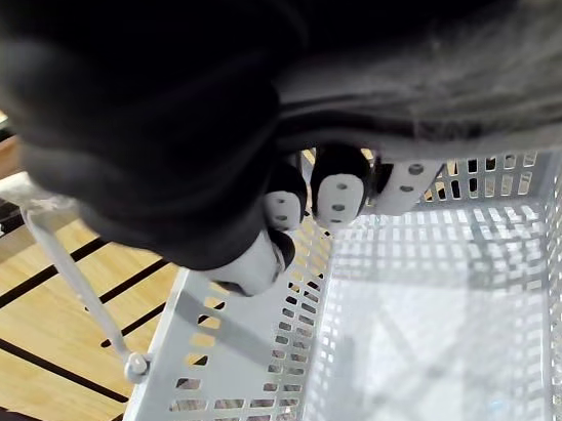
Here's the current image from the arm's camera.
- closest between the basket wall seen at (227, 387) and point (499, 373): The basket wall seen at (227, 387)
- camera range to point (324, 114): 6.9 cm
